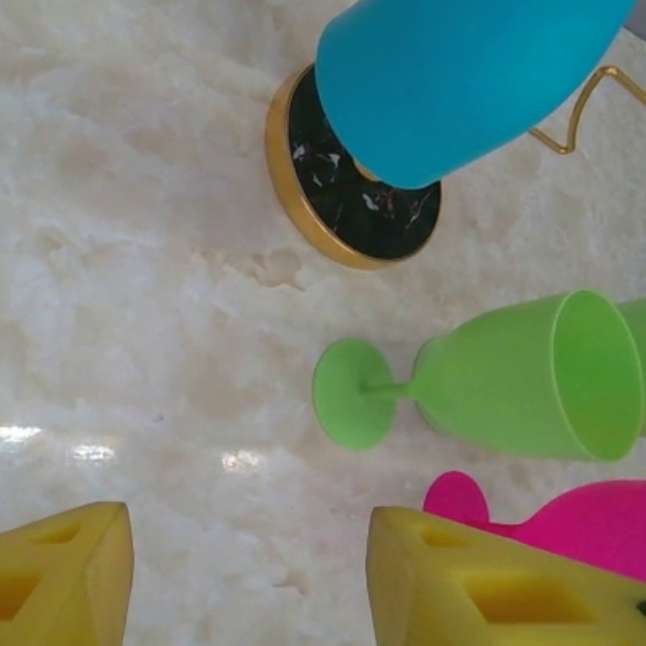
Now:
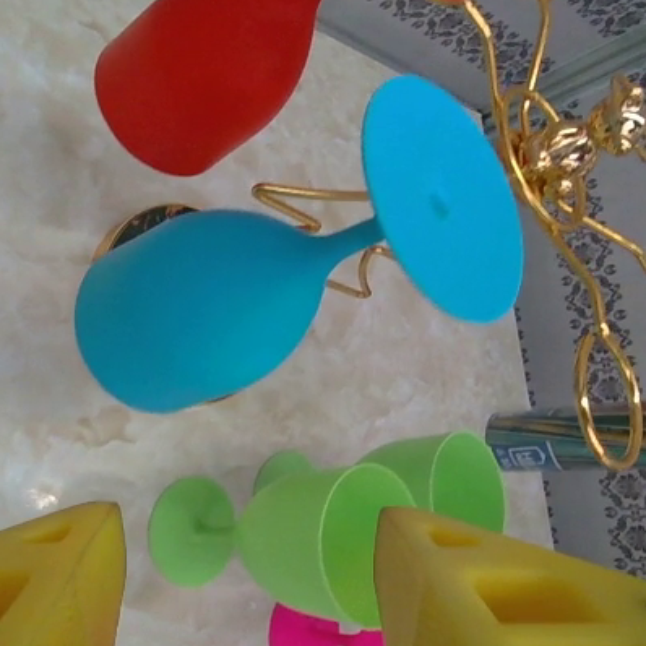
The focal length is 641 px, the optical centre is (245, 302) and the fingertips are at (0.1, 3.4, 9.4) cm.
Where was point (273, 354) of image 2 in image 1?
[571, 74]
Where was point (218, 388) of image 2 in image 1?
[482, 142]
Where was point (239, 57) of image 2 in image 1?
out of view
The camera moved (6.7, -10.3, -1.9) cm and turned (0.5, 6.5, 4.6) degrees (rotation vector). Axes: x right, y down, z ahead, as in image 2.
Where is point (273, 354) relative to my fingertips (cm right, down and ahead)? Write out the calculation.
Same point in image 1: (571, 74)
Lens distortion: small
With the camera's turn undone = (571, 74) rotated by (-0.5, -6.5, -4.6) degrees = (466, 70)
Parallax in y = 70 − 354 = -284 px
Pixels from centre = 70 − 302 = -232 px
Depth = (focal length × move down − pixels from centre × move ahead) ÷ parallax = (641 × (-10.3) − (-232) × (-1.9)) ÷ (-284) = (-6602.3 − 440.8) ÷ (-284) = -7043.1 ÷ (-284) = 24.8 cm
Right of the camera = (x − centre x) × depth ÷ focal length = (273 − 245) × 24.8 ÷ 641 = 1.1 cm
Down from the camera = (y − centre y) × depth ÷ focal length = (354 − 302) × 24.8 ÷ 641 = 2.0 cm
Offset = (right, down, depth) − fingertips = (1.1, 2.0, 24.8) − (0.1, 3.4, 9.4) = (1.0, -1.4, 15.4) cm
Between the fingers? no
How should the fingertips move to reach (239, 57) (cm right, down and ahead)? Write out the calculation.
Same point in image 1: out of view, so can't triangulate
Depth by eye ≈ 27.6 cm
Right of the camera = (x − centre x) × depth ÷ focal length = (239 − 245) × 27.6 ÷ 641 = -0.3 cm
Down from the camera = (y − centre y) × depth ÷ focal length = (57 − 302) × 27.6 ÷ 641 = -10.5 cm
Offset = (right, down, depth) − fingertips = (-0.3, -10.5, 27.6) − (0.1, 3.4, 9.4) = (-0.4, -13.9, 18.2) cm
Between the fingers? no
